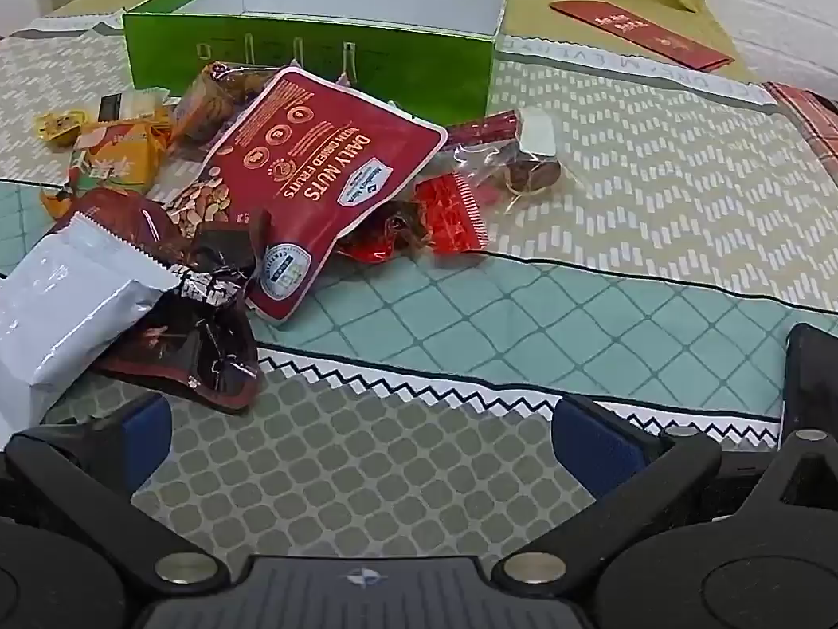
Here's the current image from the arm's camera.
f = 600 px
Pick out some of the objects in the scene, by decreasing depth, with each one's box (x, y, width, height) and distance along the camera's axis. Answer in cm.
- red envelope: [550, 0, 183, 72]; 60.1 cm
- brown snack package: [171, 61, 108, 84]; 34.7 cm
- orange snack packet: [41, 120, 129, 98]; 33.2 cm
- red Daily Nuts bag: [167, 66, 279, 256]; 30.3 cm

